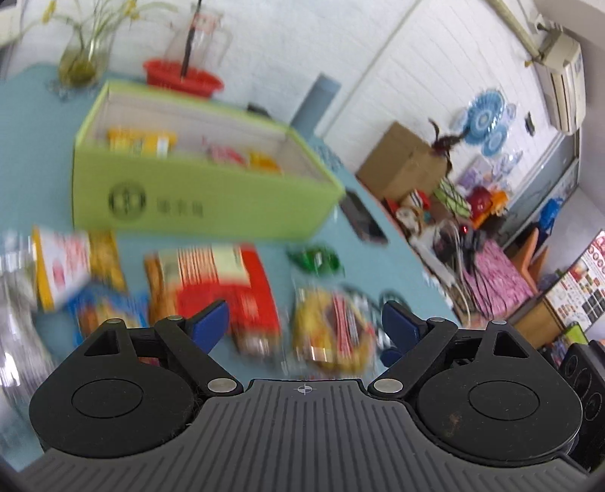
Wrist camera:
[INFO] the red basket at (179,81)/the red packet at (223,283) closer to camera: The red packet
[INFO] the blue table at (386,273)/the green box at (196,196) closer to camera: The green box
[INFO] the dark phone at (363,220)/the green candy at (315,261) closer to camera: The green candy
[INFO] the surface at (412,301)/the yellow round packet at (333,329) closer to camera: The yellow round packet at (333,329)
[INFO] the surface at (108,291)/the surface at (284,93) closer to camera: The surface at (108,291)
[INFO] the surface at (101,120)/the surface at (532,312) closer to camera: The surface at (101,120)
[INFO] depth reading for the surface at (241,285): 8 inches
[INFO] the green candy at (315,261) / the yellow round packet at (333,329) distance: 4 inches
